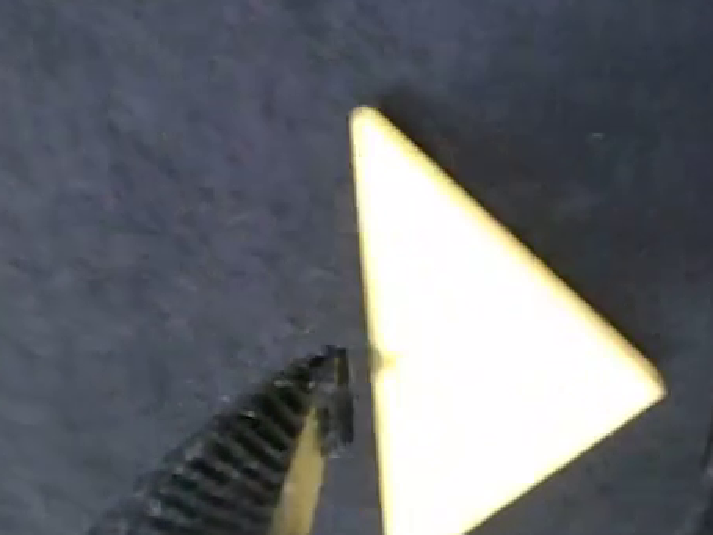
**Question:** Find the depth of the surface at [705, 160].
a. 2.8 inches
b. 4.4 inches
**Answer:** b.

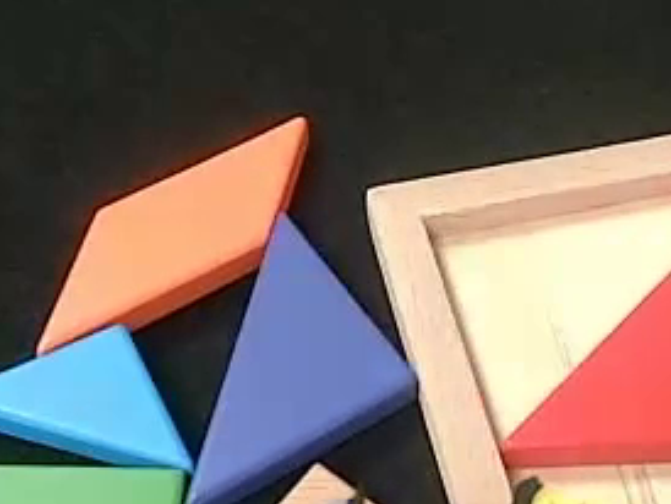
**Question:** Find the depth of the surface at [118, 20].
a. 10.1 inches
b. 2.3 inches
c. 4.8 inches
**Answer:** a.

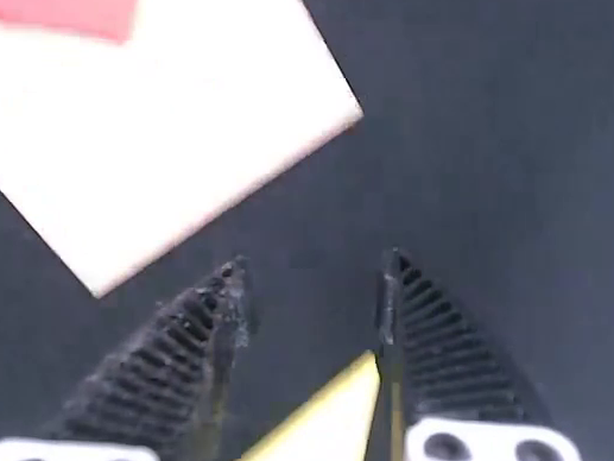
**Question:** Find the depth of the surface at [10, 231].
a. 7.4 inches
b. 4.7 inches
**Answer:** a.

